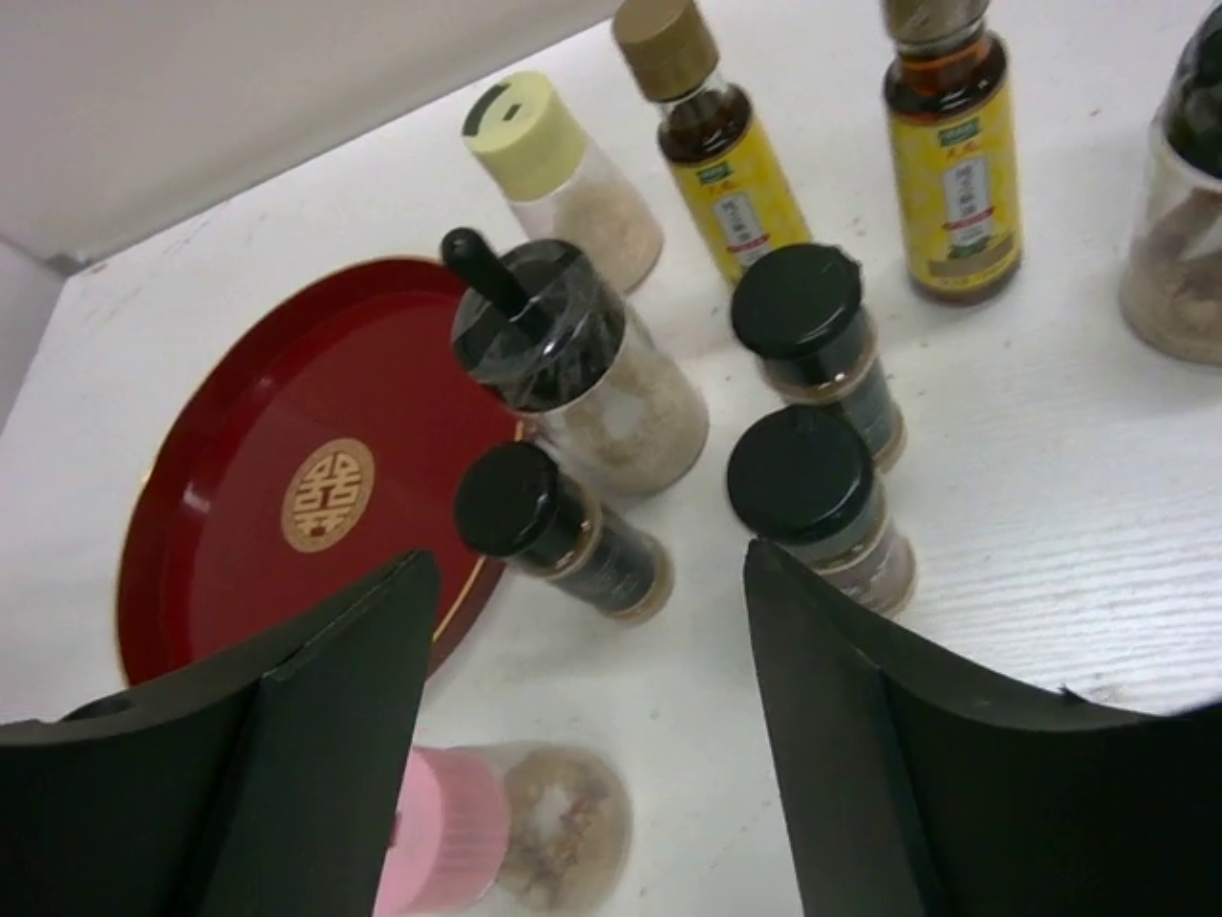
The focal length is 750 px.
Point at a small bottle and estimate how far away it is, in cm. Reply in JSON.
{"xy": [715, 144], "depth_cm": 26.7}
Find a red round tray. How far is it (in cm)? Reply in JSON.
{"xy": [316, 457], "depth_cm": 45.7}
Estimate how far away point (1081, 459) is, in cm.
26.9
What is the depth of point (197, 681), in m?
0.083
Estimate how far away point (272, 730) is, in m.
0.080
